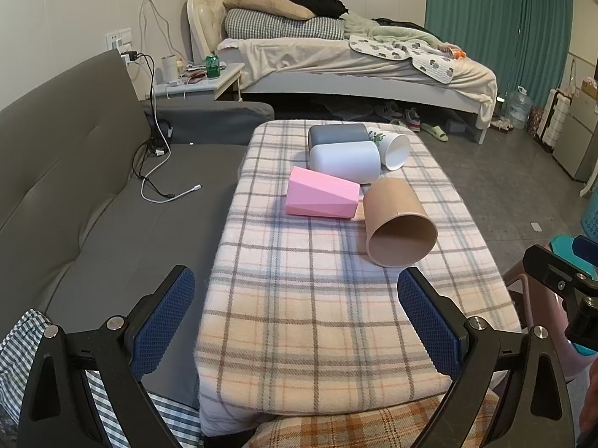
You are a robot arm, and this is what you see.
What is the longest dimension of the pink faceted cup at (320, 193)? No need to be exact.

It comes to about 0.10 m.

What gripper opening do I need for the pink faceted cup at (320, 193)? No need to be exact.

Looks like 0.06 m.

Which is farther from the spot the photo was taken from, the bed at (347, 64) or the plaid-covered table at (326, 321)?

The bed is more distant.

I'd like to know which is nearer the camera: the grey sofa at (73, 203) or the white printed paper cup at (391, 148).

The white printed paper cup sits closer.

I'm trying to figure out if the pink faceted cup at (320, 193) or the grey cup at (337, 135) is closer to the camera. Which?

The pink faceted cup.

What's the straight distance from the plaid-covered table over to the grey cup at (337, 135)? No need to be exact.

That's roughly 0.30 m.

